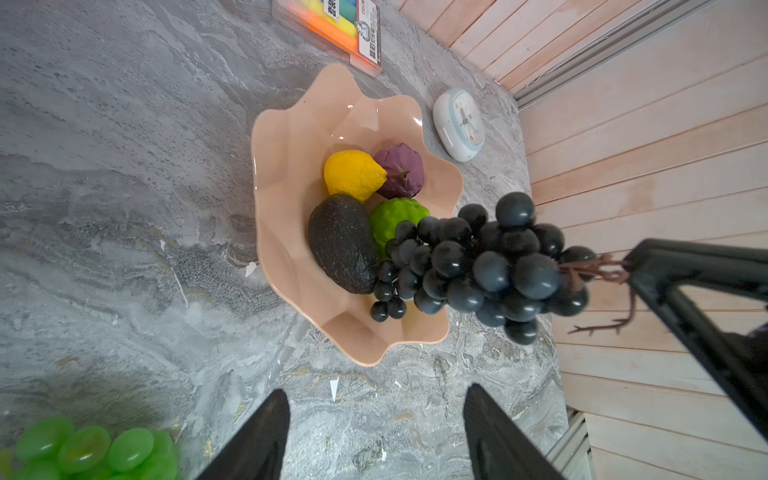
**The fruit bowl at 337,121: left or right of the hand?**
left

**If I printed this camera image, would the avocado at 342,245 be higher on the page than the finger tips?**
yep

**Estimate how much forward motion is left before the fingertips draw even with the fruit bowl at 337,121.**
0.230 meters

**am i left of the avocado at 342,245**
nope

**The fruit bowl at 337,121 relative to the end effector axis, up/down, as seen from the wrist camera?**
0.072 meters up

